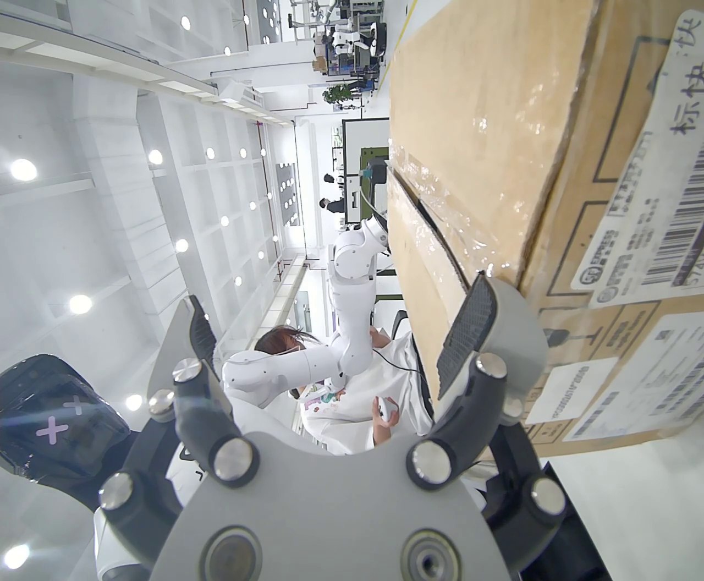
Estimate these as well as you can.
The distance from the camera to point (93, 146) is 356 cm.
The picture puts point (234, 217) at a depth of 640 cm.
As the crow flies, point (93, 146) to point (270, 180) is 443 cm.
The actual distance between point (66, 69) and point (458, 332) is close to 533 cm.
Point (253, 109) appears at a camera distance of 634 cm.
